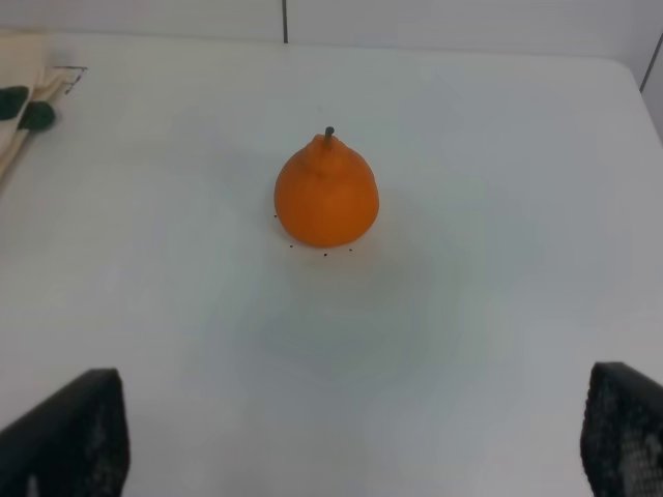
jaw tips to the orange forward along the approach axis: 32.3 cm
